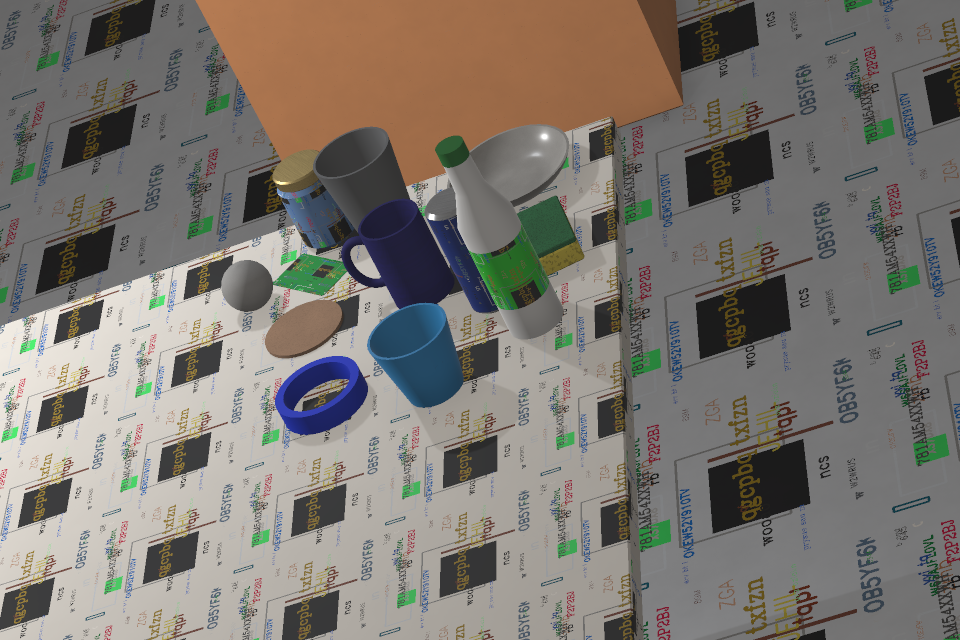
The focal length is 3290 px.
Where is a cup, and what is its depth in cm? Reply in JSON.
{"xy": [360, 172], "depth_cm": 353.7}
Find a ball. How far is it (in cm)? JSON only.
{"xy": [247, 285], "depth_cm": 357.8}
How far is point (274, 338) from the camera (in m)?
3.548
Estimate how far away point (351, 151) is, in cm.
361.8
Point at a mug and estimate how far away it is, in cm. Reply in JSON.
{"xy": [401, 254], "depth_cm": 344.1}
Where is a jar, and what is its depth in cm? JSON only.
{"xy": [310, 202], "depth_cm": 361.4}
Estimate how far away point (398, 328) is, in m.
3.359
